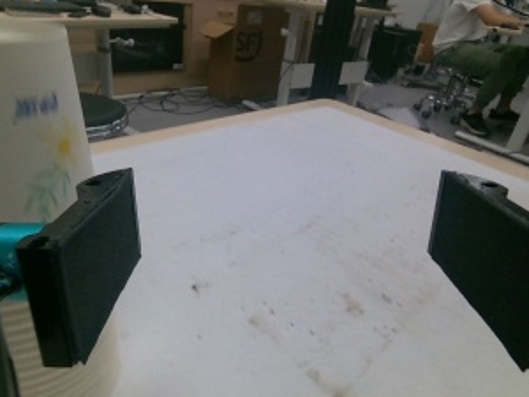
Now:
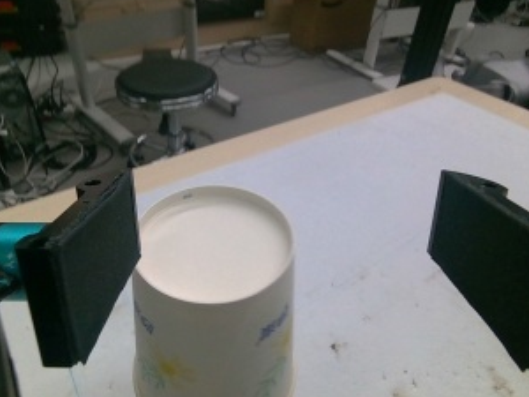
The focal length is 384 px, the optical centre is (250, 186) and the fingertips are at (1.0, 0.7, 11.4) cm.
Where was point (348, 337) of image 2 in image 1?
[210, 279]
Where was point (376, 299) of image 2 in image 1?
[243, 248]
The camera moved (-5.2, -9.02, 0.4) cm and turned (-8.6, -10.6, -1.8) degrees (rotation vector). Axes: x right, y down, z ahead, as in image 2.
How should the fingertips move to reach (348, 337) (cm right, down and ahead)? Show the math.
Same point in image 1: (210, 279)
Lens distortion: small
Without the rotation = (210, 279) rotated by (8.6, 10.6, 1.8) degrees = (280, 219)
Parallax in y = 219 - 337 = -118 px
Pixels from centre = 219 - 186 = 33 px
Depth = (focal length * move down - pixels from centre * move ahead) / parallax = (384 * (-9.02) - 33 * 0.4) / (-118) = (-3463.68 - 13.2) / (-118) = -3476.88 / (-118) = 29.5 cm
Right of the camera = (x - centre x) * depth / focal length = (348 - 250) * 29.5 / 384 = 7.5 cm
Down from the camera = (y - centre y) * depth / focal length = (337 - 186) * 29.5 / 384 = 11.6 cm
From the fingertips = (right, down, depth) - fingertips = (7.5, 11.6, 29.5) - (1.0, 0.7, 11.4) = (6.5, 10.9, 18.1) cm
Is that point where the fingertips would close? no
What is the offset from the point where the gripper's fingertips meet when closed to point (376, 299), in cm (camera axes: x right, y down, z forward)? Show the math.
Same point in image 1: (243, 248)
Lens distortion: small
Without the rotation = (243, 248) rotated by (8.6, 10.6, 1.8) degrees = (313, 191)
Parallax in y = 191 - 299 = -108 px
Pixels from centre = 191 - 186 = 5 px
Depth = (focal length * move down - pixels from centre * move ahead) / parallax = (384 * (-9.02) - 5 * 0.4) / (-108) = (-3463.68 - 2) / (-108) = -3465.68 / (-108) = 32.1 cm
Right of the camera = (x - centre x) * depth / focal length = (376 - 250) * 32.1 / 384 = 10.5 cm
Down from the camera = (y - centre y) * depth / focal length = (299 - 186) * 32.1 / 384 = 9.4 cm
From the fingertips = (right, down, depth) - fingertips = (10.5, 9.4, 32.1) - (1.0, 0.7, 11.4) = (9.5, 8.7, 20.7) cm
Is that point where the fingertips would close? no
